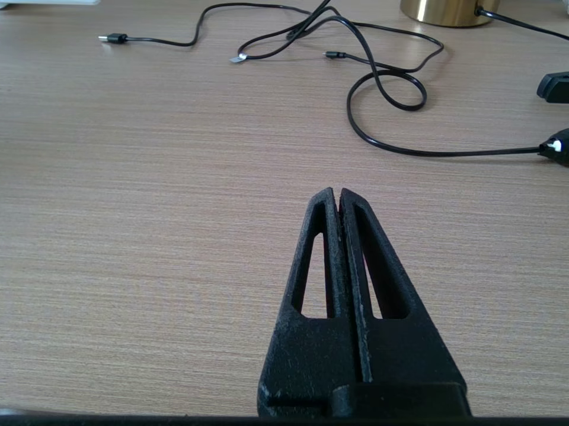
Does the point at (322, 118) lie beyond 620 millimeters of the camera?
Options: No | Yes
No
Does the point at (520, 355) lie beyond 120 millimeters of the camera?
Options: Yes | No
Yes
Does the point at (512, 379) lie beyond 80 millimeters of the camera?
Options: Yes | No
Yes
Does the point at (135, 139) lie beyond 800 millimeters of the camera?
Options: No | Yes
No
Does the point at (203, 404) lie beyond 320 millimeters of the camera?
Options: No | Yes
No
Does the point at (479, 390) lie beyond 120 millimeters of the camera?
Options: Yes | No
Yes
